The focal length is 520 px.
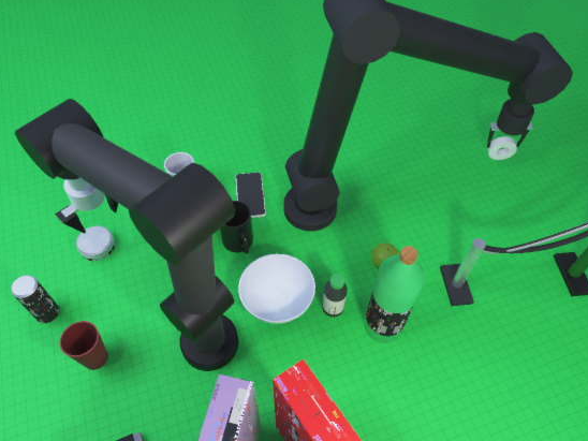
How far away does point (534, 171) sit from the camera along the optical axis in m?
1.451

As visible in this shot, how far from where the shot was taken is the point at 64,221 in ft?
3.363

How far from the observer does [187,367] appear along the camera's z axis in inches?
44.21

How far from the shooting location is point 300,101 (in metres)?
1.601

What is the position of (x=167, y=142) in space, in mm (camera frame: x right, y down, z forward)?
(-359, -223, 1498)

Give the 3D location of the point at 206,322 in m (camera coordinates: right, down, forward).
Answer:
(-0.159, 0.186, 0.956)

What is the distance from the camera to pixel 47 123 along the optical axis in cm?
84.7

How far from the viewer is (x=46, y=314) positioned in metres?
1.150

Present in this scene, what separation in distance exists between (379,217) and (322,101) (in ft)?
1.375

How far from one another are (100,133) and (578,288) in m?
1.097

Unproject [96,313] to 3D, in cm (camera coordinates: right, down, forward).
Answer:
(-44.9, 21.2, 119.3)

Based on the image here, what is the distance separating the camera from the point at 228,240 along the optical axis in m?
1.253

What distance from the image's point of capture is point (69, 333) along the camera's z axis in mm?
1066

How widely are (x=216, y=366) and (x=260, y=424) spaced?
0.152m

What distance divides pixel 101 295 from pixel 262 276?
375mm

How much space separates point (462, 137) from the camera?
4.990ft

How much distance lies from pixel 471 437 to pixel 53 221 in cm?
110.0

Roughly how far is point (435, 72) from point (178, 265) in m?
1.237
